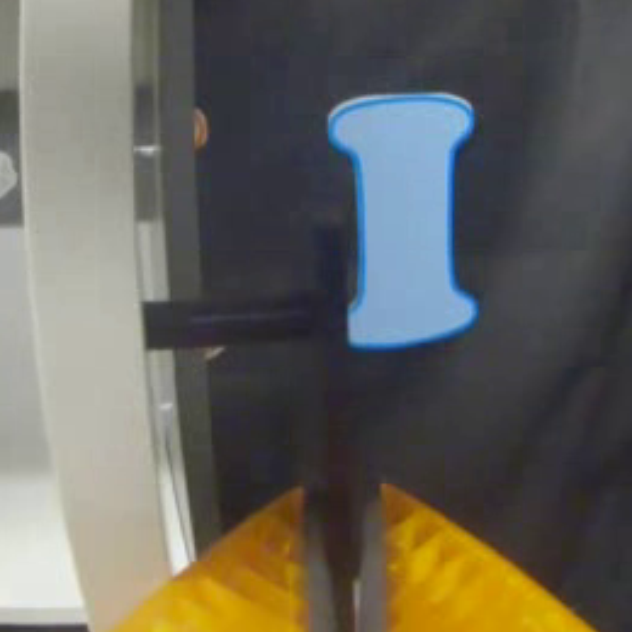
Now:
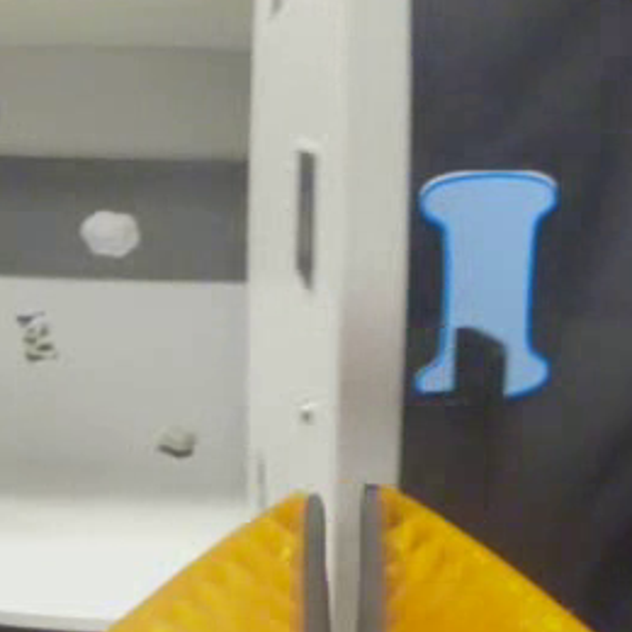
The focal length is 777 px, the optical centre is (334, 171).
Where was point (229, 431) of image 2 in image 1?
[124, 389]
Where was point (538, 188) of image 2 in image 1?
[454, 112]
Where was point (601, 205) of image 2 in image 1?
[525, 131]
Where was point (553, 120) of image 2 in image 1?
[468, 41]
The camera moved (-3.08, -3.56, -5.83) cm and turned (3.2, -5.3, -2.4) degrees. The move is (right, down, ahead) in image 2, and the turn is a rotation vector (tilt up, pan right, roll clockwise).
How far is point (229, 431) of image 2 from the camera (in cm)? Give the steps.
Same point in image 1: (124, 389)
Lens distortion: too large to triangulate
Depth by eye ≈ 71.3 cm
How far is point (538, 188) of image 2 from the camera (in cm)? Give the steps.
Same point in image 1: (454, 112)
Lens distortion: too large to triangulate
Depth by eye ≈ 83.0 cm
